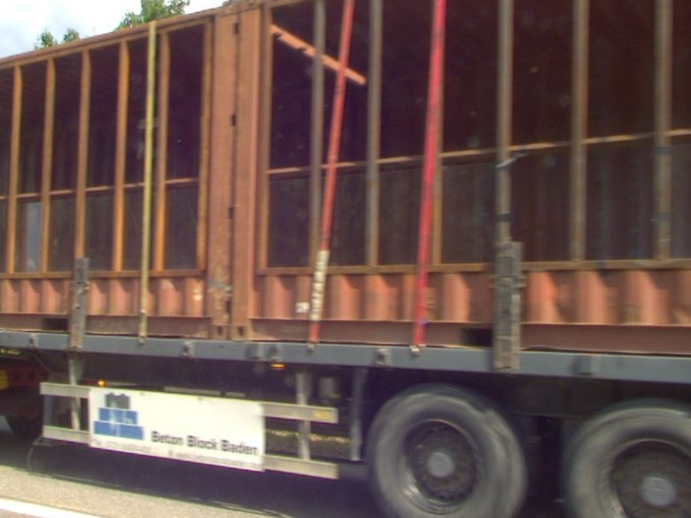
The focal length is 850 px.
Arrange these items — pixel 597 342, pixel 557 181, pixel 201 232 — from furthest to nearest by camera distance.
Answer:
pixel 201 232 > pixel 557 181 > pixel 597 342

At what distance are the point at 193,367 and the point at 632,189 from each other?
157 inches

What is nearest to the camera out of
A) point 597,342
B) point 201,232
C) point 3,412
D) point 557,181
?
point 597,342

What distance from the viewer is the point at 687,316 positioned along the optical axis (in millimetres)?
5054

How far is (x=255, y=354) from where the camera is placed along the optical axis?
20.6 feet

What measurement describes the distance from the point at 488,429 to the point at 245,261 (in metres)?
2.19

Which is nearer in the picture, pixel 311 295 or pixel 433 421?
pixel 433 421

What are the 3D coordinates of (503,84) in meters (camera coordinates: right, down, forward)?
(1.42, -1.54, 8.15)

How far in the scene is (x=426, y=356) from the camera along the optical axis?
224 inches

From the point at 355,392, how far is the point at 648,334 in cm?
206

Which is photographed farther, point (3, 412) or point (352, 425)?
point (3, 412)

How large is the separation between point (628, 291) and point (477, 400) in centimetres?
109

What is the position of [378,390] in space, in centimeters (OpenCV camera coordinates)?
(23, 96, 645)

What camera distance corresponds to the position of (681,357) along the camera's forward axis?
16.6 feet

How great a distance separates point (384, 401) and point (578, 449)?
1.89 meters

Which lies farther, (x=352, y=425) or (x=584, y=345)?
(x=352, y=425)

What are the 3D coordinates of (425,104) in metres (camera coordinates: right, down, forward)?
(0.75, -1.44, 8.45)

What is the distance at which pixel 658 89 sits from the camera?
7517mm

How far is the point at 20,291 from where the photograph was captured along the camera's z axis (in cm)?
756

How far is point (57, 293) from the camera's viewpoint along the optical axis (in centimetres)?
733

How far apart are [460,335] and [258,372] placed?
201cm

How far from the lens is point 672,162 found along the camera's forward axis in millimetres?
7441

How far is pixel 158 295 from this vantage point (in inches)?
269
